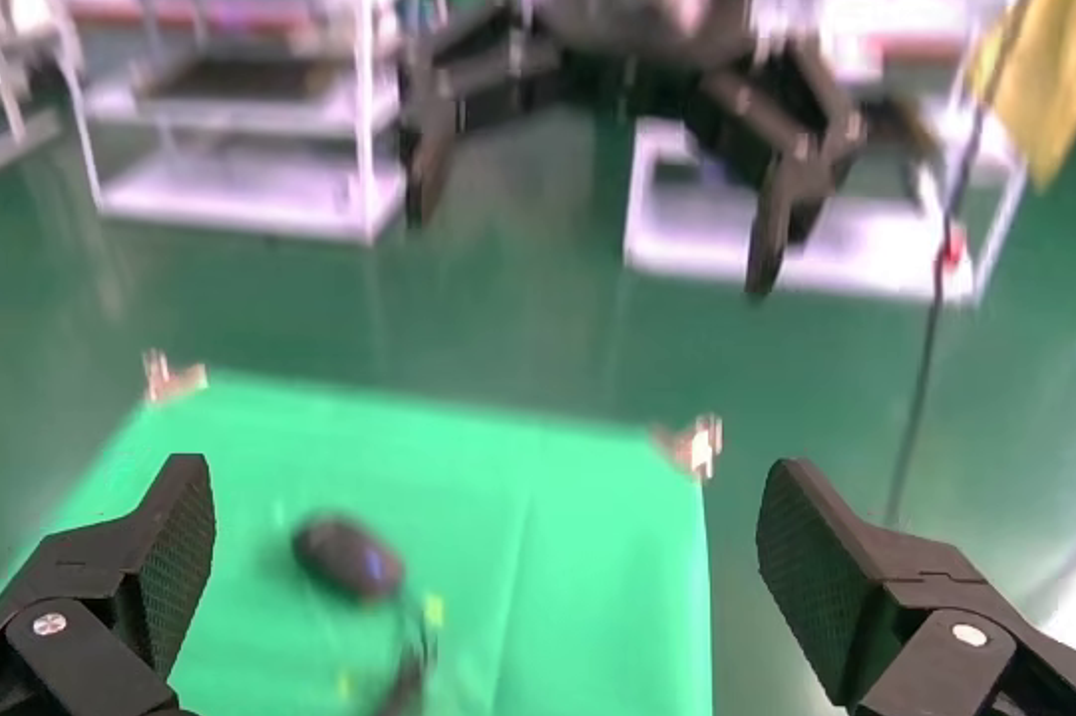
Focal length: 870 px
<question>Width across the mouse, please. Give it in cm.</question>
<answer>~5.4 cm</answer>
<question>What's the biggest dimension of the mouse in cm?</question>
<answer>~9.4 cm</answer>
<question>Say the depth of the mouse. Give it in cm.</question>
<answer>~68.9 cm</answer>
